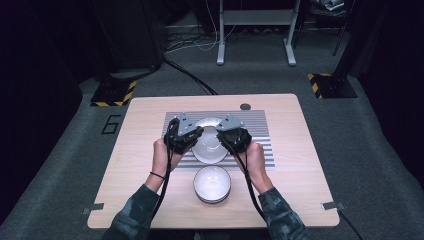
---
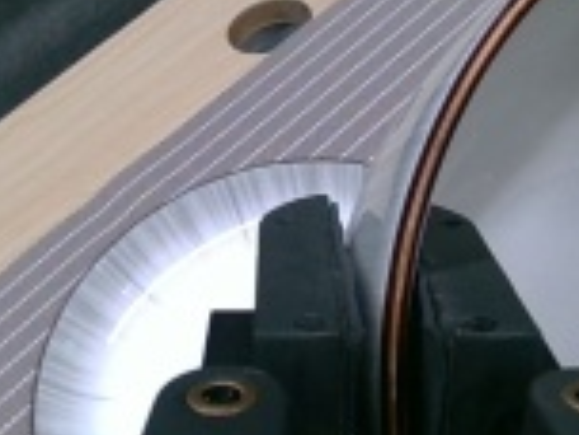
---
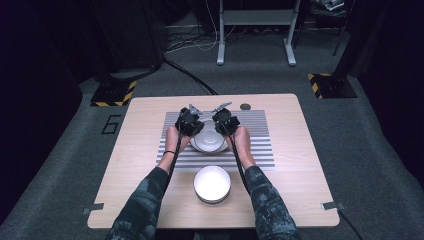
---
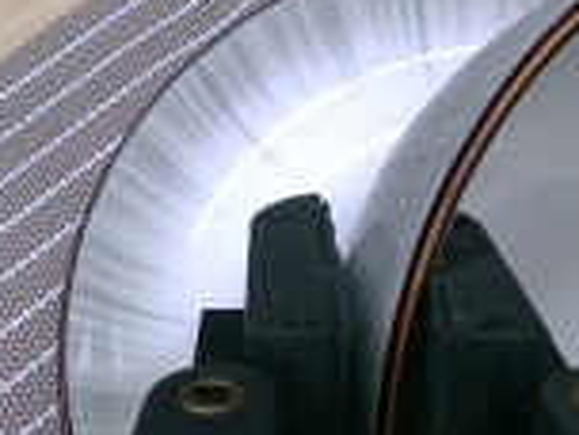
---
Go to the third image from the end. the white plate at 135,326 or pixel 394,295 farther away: The white plate at 135,326.
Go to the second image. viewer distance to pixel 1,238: 41.5 centimetres.
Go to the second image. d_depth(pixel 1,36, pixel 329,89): 134.6 centimetres.
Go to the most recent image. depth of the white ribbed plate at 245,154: 20.3 centimetres.
